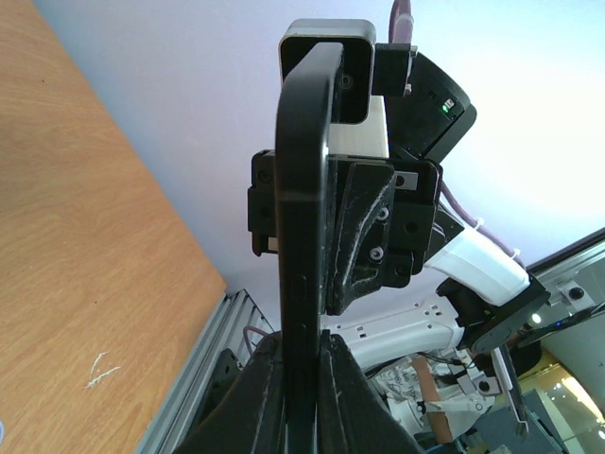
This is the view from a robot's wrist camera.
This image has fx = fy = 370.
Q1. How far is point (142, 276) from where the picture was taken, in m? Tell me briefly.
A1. Maybe 0.497 m.

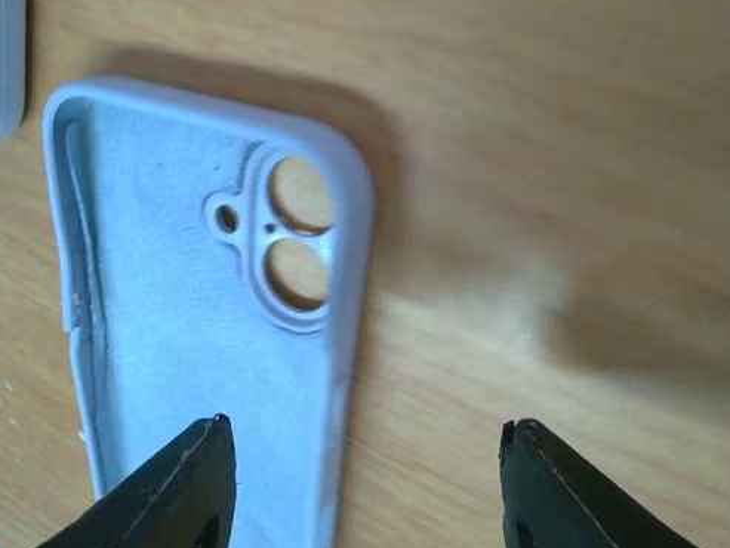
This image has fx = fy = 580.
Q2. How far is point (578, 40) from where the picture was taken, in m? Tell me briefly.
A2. Maybe 0.084 m.

